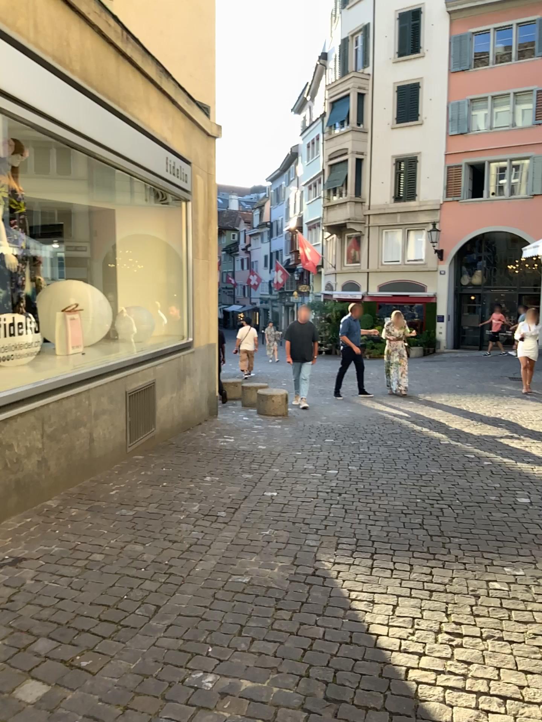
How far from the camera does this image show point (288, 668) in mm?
2338

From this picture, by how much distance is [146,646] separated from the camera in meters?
2.47

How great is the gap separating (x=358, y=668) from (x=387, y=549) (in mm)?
1303

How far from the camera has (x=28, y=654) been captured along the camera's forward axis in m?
2.34

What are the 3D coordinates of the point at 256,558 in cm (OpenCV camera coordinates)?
(-7, 117, 344)

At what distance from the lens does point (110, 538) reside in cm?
362

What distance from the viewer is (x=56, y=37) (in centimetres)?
434

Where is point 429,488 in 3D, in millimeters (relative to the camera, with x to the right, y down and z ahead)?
(1283, 1088, 4859)

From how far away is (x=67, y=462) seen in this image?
4.59 m

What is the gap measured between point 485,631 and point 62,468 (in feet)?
10.3

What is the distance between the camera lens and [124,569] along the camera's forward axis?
319 cm

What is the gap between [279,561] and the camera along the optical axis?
340cm

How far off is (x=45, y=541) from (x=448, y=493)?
116 inches

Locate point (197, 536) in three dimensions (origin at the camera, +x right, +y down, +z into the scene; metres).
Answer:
(-0.45, 1.14, 3.76)

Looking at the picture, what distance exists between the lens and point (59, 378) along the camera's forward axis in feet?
14.6

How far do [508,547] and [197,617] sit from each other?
201cm
